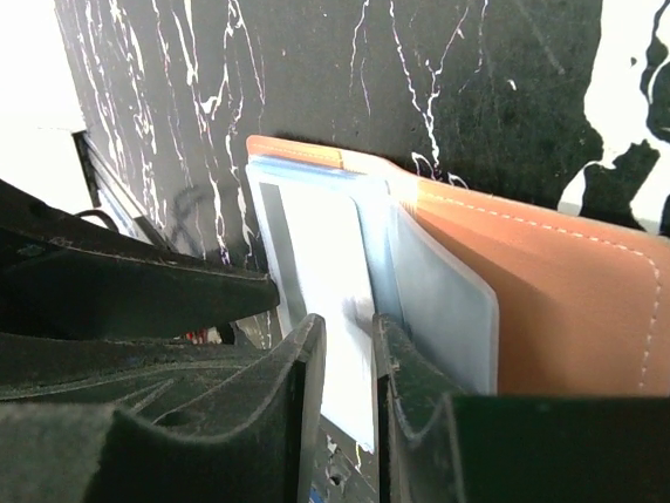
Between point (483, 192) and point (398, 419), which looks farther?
point (483, 192)

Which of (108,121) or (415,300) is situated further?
(108,121)

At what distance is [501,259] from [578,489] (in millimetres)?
79

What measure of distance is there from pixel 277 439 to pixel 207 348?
0.277 ft

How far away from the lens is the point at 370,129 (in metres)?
0.139

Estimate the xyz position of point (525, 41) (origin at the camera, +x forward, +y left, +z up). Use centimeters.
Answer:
(9.1, -3.5, 3.8)

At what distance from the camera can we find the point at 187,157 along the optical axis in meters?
0.289

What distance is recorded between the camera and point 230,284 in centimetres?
18.1

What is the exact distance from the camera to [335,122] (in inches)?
5.98

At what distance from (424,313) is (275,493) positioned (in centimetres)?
6.1

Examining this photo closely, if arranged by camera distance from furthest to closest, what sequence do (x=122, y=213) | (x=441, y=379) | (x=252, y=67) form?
(x=122, y=213), (x=252, y=67), (x=441, y=379)

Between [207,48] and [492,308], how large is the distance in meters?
0.173

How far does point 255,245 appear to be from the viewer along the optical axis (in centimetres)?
24.1

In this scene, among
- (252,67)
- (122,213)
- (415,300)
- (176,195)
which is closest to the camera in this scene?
(415,300)

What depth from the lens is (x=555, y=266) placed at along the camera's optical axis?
0.093 m

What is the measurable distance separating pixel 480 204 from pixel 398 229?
2.9 centimetres

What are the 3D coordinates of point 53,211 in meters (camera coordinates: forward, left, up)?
(0.165, 0.088, 0.012)

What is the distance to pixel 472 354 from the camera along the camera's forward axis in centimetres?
11.3

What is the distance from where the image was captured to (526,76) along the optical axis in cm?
9.3

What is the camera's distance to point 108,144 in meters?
0.487

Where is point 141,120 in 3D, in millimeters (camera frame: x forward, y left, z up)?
(351, 129, 88)

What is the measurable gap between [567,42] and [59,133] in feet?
2.069

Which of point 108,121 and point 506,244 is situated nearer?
point 506,244
